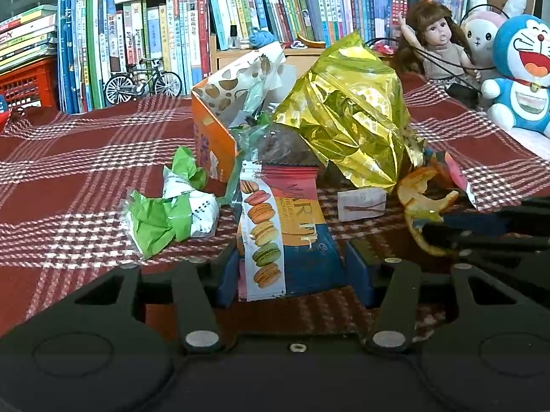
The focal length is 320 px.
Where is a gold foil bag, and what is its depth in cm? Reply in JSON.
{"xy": [347, 109], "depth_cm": 29.2}
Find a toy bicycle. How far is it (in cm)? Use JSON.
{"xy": [125, 86], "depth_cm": 60.5}
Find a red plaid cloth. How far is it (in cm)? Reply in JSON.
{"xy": [42, 194], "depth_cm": 28.3}
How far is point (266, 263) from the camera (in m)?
0.141
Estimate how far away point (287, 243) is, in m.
0.147
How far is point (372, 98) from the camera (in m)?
0.290
